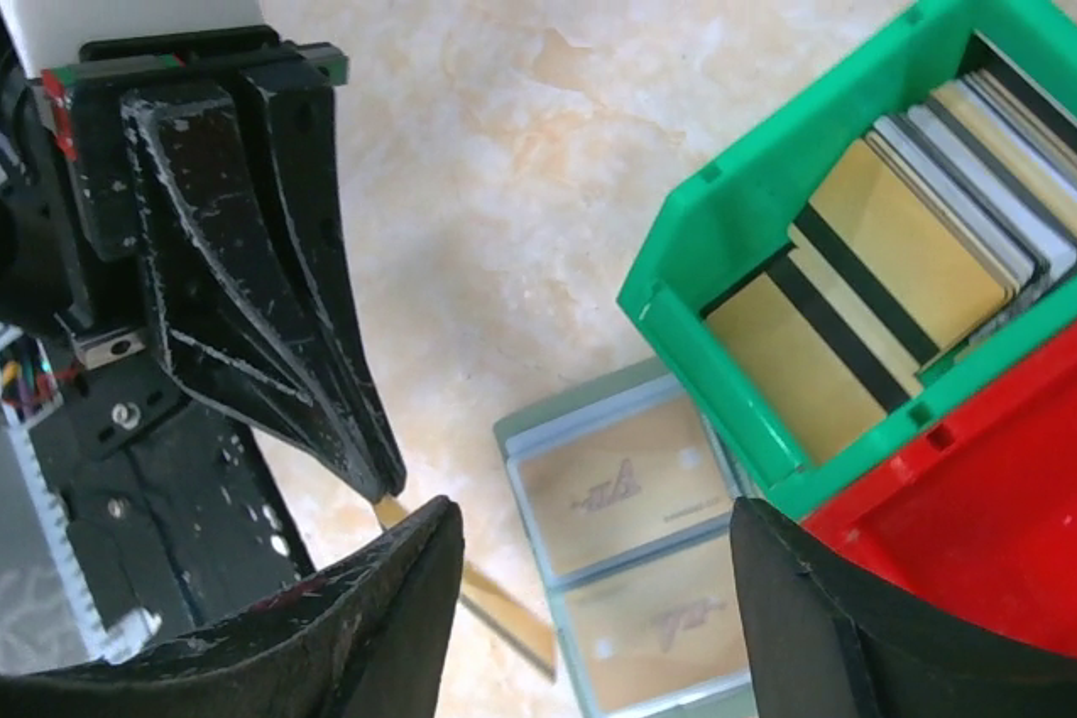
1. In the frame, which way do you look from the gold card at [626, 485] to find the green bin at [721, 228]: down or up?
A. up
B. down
A
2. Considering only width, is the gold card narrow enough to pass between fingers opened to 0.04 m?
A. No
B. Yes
A
